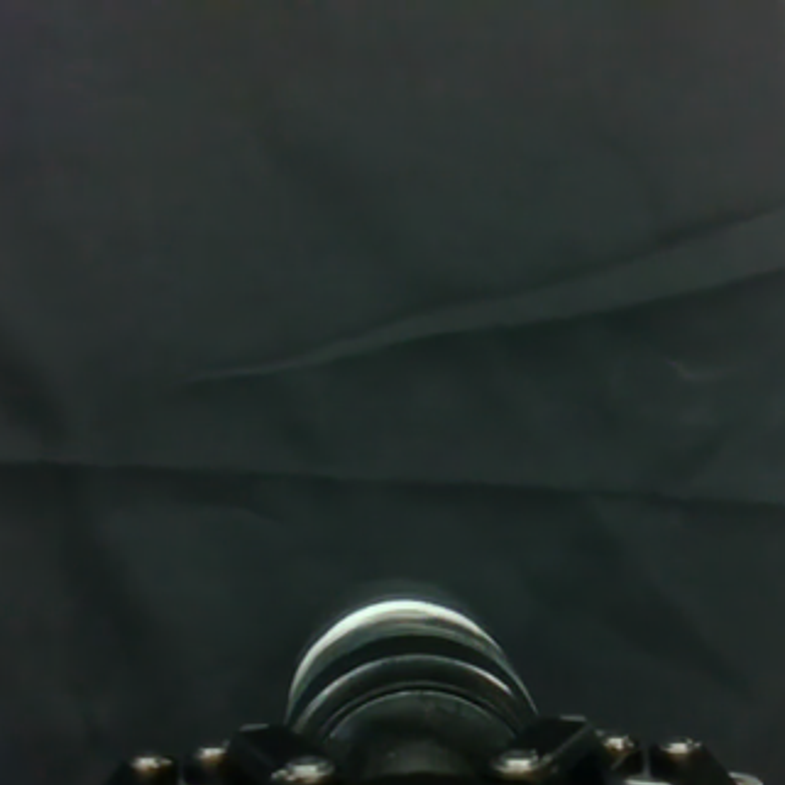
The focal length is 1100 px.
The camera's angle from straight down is 4°.
